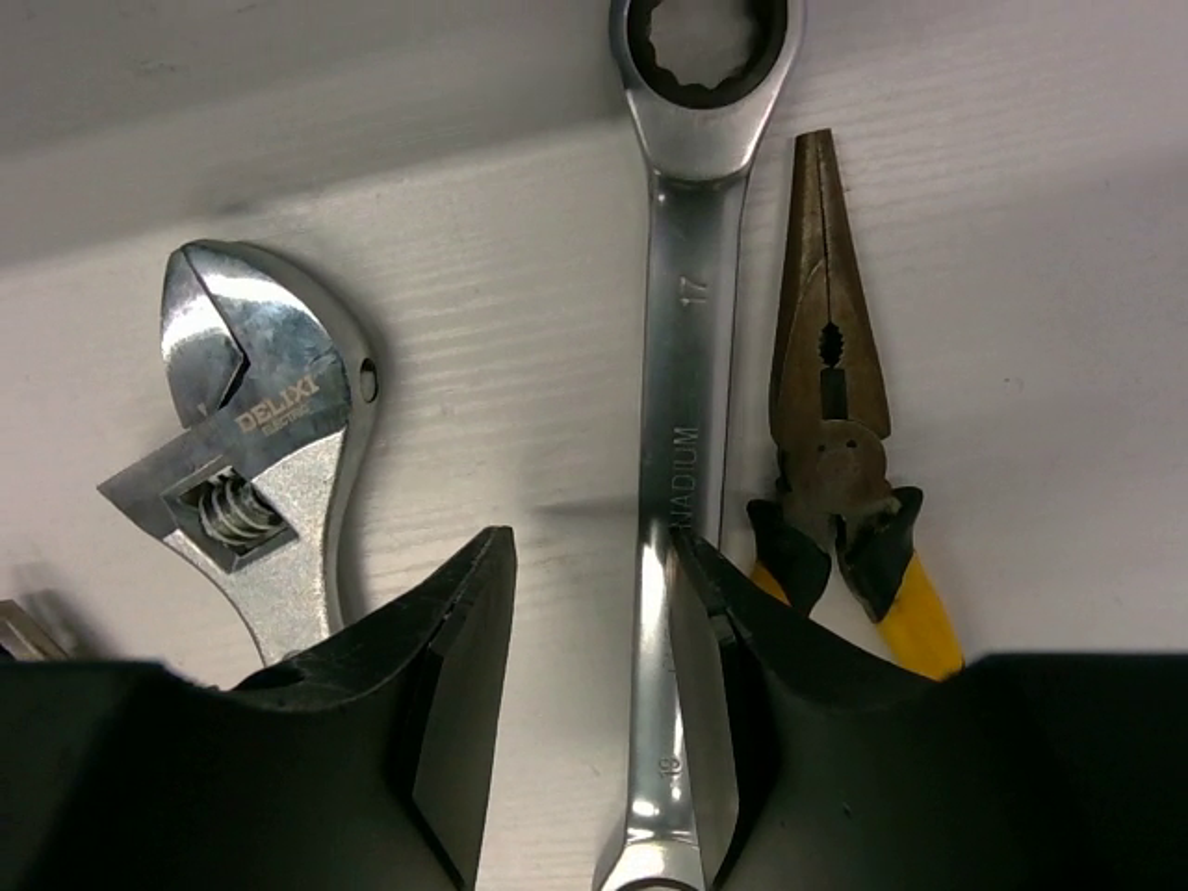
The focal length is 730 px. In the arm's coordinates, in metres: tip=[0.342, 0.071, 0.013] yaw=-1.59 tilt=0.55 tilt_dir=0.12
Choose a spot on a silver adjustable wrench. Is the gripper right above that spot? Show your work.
Silver adjustable wrench: at (251, 464)
Where the gripper would land: (593, 521)
Gap right in the picture ≈ -0.069 m
Gap up in the picture ≈ 0.017 m
Picture right, in the arm's axes = (cos(yaw), sin(yaw)) = (cos(-1.59), sin(-1.59)) = (-0.019, -1.000)
Picture up, in the arm's axes = (-sin(yaw), cos(yaw)) = (1.000, -0.019)
Move = gap right · picture right + gap up · picture up = -0.069 · (-0.019, -1.000) + 0.017 · (1.000, -0.019) = (0.018, 0.069) m
Goal = tip + move = (0.342, 0.071) + (0.018, 0.069) = (0.360, 0.140) m
Distance to move = √(0.018² + 0.069²) = 0.071 m
Lined up (within 0.02 m)? 0.071 ≥ 0.02, so no
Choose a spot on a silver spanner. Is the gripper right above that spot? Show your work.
Silver spanner: at (685, 372)
Where the gripper would land: (593, 521)
Gap right in the picture ≈ 0.018 m
Gap up in the picture ≈ 0.034 m
Picture right, in the arm's axes = (cos(yaw), sin(yaw)) = (cos(-1.59), sin(-1.59)) = (-0.019, -1.000)
Picture up, in the arm's axes = (-sin(yaw), cos(yaw)) = (1.000, -0.019)
Move = gap right · picture right + gap up · picture up = 0.018 · (-0.019, -1.000) + 0.034 · (1.000, -0.019) = (0.034, -0.019) m
Goal = tip + move = (0.342, 0.071) + (0.034, -0.019) = (0.376, 0.052) m
Distance to move = √(0.034² + (-0.019)²) = 0.039 m
Lined up (within 0.02 m)? 0.039 ≥ 0.02, so no
